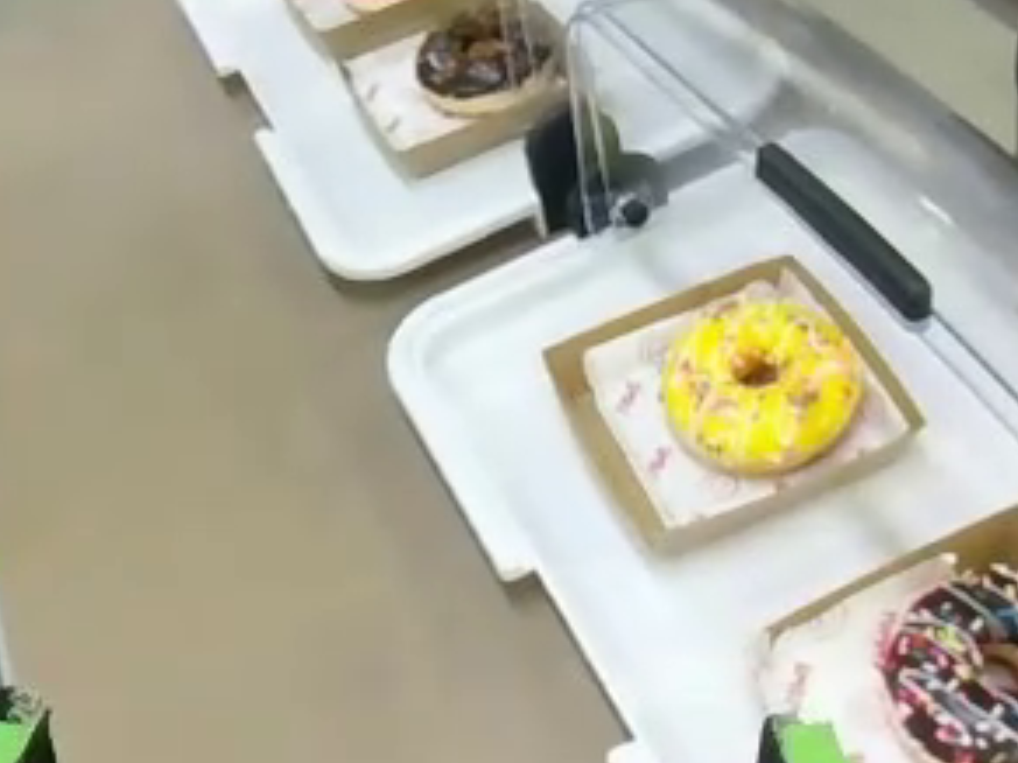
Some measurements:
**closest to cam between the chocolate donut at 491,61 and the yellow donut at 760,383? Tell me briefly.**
The yellow donut.

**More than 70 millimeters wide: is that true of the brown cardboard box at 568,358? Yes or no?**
yes

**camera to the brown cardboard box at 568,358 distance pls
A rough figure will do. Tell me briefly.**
Maybe 624 millimeters.

